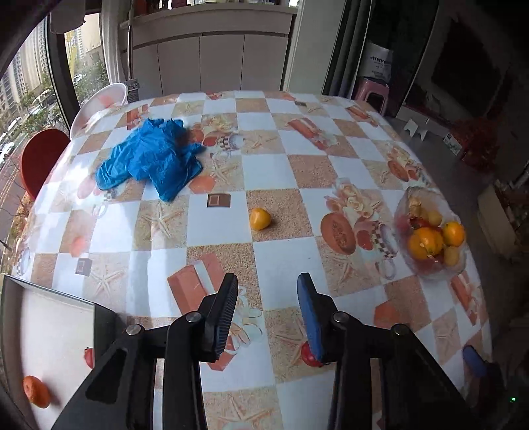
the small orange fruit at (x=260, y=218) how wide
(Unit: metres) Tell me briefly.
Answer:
About 0.020 m, judging by the image.
